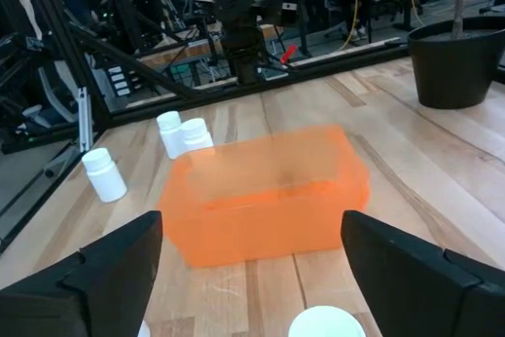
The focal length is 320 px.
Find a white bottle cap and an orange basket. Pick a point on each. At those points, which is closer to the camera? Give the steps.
White bottle cap: pixel (325, 329), depth ≈ 15.1 cm
Orange basket: pixel (245, 213), depth ≈ 25.7 cm
Compare the depths: 15.1 < 25.7
Closer: white bottle cap
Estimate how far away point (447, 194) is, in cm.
30.8
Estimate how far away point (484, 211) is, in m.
0.280
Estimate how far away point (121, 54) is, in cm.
69.4
